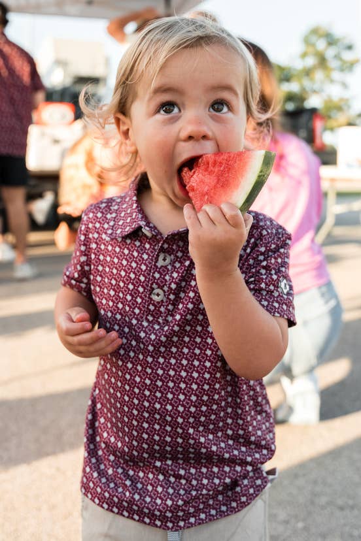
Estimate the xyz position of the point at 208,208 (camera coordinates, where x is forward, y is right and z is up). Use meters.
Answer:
(1.01, 0.05, 0.11)

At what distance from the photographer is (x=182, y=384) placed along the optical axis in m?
1.23

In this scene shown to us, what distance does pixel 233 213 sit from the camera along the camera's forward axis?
38.7 inches

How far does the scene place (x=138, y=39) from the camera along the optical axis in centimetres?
130

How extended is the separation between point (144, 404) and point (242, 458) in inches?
9.7

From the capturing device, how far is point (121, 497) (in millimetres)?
1252

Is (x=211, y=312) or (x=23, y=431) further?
(x=23, y=431)

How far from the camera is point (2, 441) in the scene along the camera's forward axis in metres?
2.30

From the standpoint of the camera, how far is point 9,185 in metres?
4.79

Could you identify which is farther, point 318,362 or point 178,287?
point 318,362

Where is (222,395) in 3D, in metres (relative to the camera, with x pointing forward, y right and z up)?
(1.26, 0.09, -0.28)

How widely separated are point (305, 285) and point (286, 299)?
50.9 inches

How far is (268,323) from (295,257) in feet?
4.64

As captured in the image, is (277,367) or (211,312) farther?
(277,367)

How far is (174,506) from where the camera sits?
1.22 metres

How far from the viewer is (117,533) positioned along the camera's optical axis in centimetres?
129

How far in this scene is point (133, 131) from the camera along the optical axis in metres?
1.34

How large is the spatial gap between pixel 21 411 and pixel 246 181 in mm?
1844

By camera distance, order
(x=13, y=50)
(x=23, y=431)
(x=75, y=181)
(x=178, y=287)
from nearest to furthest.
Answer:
(x=178, y=287), (x=23, y=431), (x=75, y=181), (x=13, y=50)

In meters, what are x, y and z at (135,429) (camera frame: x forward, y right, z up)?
(1.28, -0.10, -0.36)

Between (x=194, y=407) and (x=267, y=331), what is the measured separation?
0.26 meters

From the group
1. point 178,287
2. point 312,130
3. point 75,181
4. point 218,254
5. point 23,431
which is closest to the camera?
point 218,254

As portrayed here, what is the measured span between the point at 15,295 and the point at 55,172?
265 cm
